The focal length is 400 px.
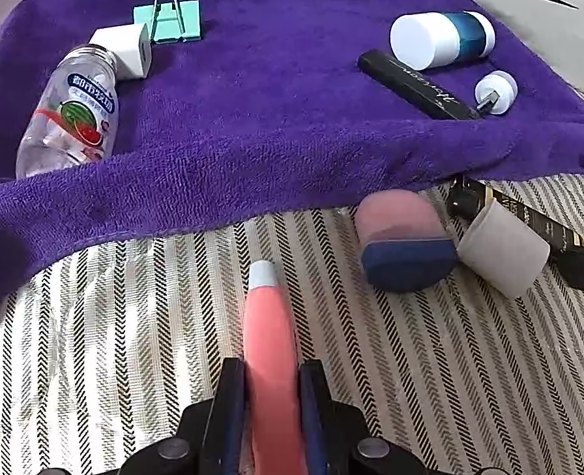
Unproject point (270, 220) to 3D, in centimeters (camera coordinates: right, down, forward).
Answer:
(-0.8, -0.6, 15.6)

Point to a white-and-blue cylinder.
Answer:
[440, 39]

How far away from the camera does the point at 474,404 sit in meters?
0.124

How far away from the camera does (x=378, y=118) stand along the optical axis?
0.636 feet

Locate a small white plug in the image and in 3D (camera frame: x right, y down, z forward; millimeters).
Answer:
(495, 92), at (118, -85, 200)

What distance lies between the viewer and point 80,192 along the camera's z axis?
118 millimetres

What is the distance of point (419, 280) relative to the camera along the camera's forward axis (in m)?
0.140

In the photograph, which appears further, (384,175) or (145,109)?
(145,109)

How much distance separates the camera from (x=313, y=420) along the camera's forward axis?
87mm

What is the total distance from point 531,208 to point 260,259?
0.430 ft

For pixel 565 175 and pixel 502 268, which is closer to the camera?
pixel 502 268

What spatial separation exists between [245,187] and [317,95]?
0.277 ft

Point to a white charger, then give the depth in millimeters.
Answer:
(127, 50), 175 millimeters

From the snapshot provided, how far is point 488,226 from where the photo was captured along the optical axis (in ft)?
0.445

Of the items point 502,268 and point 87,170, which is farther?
point 502,268

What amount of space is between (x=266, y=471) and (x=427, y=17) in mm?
240

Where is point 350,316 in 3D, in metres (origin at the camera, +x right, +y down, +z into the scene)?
(0.021, 0.028, 0.139)

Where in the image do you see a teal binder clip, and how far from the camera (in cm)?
(169, 19), 21.2 cm

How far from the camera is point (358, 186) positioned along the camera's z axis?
15.6 centimetres

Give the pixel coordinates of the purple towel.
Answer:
[264, 130]

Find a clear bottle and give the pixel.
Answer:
(68, 117)

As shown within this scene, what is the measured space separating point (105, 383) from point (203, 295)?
46mm

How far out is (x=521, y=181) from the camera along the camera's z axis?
0.191 meters
